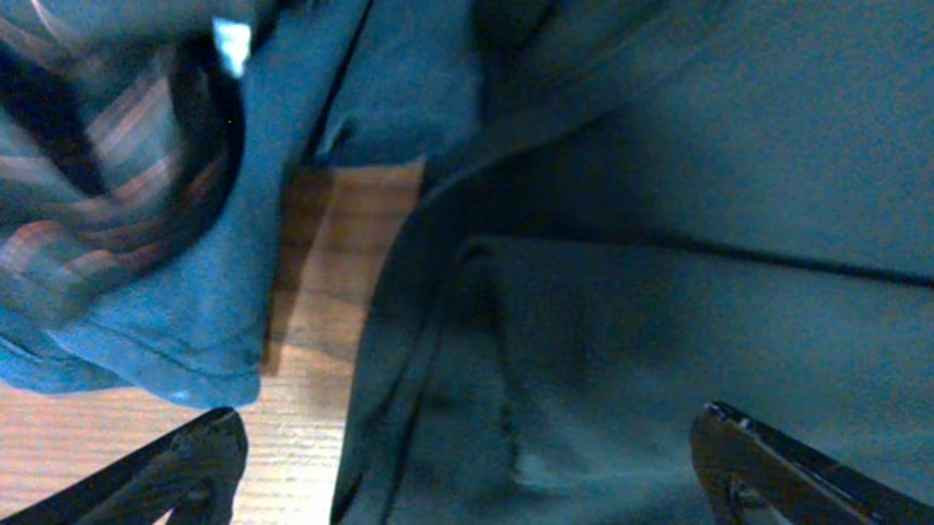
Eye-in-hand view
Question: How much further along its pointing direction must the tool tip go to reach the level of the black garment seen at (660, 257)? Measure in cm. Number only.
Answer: 6.9

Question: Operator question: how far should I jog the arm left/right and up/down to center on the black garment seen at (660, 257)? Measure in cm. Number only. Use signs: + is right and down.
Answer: +6.3, -0.6

